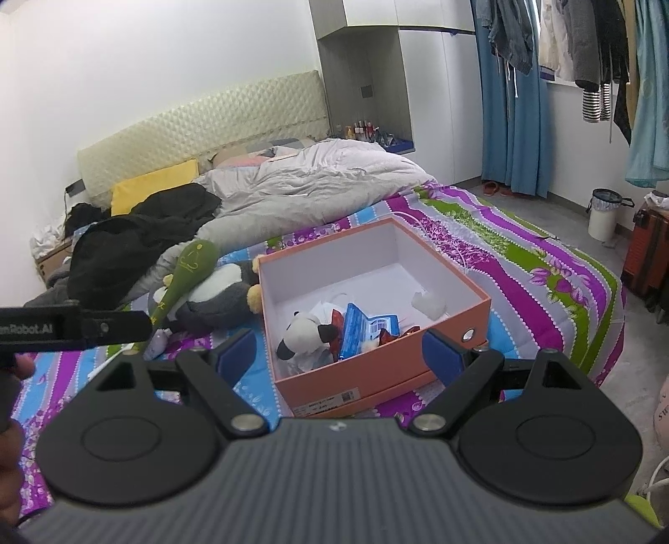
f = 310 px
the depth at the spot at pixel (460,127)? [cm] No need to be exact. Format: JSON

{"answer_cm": 207}

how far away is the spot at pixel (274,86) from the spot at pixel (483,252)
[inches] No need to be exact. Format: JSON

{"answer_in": 72}

